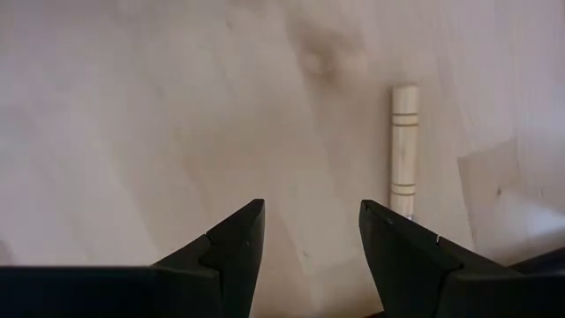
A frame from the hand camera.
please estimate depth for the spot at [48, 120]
Approximately 7.4 inches
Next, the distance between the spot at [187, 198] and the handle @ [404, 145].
Approximately 6.4 inches
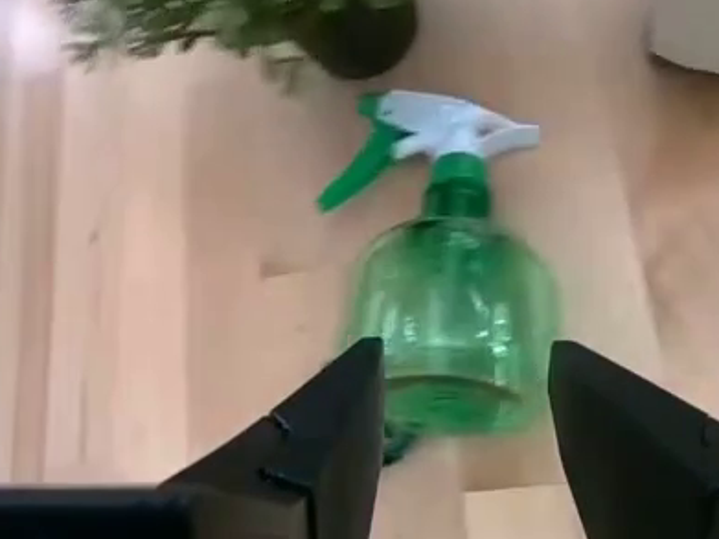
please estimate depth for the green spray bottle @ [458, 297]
Approximately 7.7 inches
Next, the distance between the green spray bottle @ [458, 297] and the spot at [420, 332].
Approximately 0.7 inches
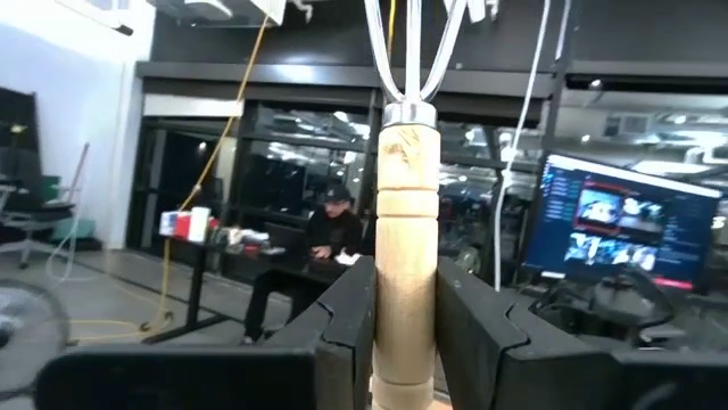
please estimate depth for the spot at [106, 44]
Approximately 165.3 inches
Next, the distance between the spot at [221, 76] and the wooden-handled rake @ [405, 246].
Approximately 179.6 inches
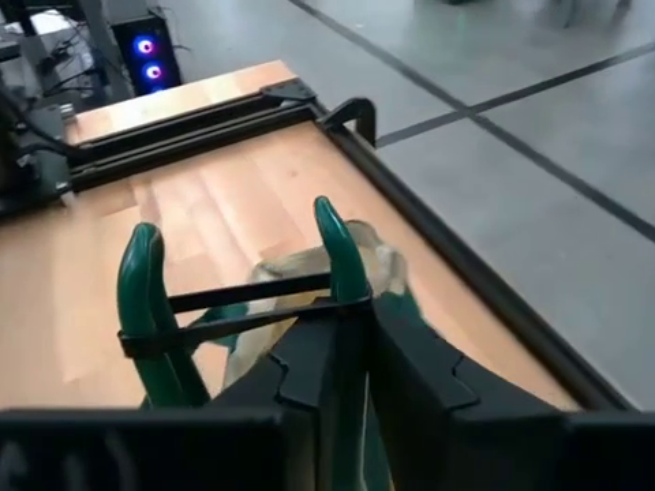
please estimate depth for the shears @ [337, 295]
Approximately 3.9 inches
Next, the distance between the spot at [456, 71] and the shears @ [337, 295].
Approximately 102.5 inches
